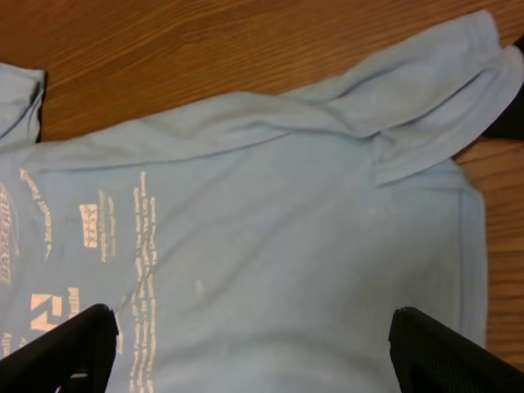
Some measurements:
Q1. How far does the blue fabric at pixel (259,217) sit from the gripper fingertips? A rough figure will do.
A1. About 7 inches.

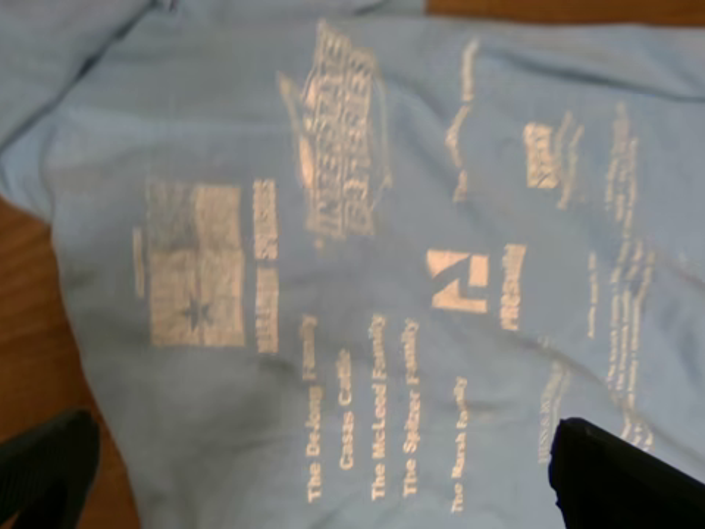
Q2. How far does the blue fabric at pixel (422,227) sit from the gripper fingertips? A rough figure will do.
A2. About 8 inches.

